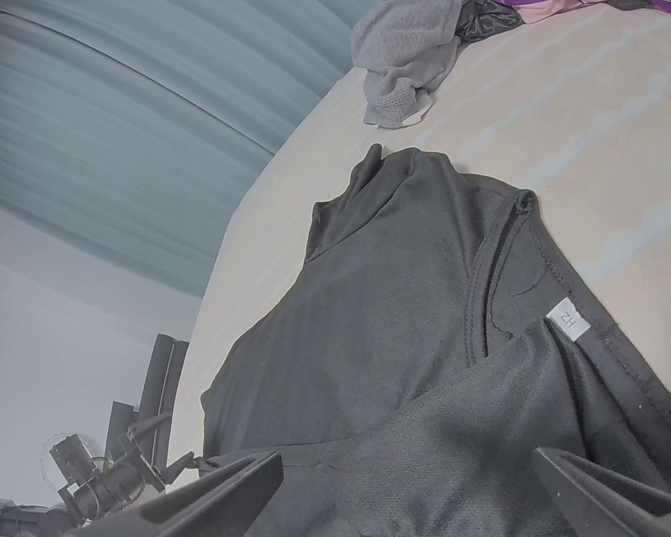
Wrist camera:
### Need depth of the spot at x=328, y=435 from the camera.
186mm

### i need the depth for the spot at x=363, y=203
282mm

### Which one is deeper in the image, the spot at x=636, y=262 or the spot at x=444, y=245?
the spot at x=444, y=245

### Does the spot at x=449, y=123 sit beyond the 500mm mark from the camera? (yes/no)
no

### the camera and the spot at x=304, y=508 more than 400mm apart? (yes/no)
no

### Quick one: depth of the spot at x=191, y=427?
582mm

